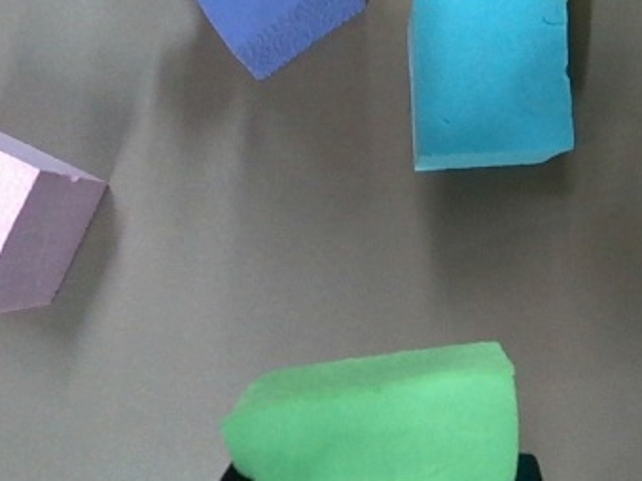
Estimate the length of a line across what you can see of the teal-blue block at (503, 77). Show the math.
Real size ≈ 5.9 cm
Opposite edges: (411, 82), (566, 75)
Size in the image = sqrt((566 - 411)^2 + (82 - 75)^2) = 155 px
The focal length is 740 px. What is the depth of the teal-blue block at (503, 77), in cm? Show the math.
Distance = focal length * real size / size in the image = 740 * 5.9 / 155 = 28.2 cm
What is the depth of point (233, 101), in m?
0.329
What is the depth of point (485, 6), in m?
0.276
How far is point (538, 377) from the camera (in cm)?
33.4
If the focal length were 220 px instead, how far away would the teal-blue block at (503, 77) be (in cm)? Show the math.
Distance = focal length * real size / size in the image = 220 * 5.9 / 155 = 8.4 cm
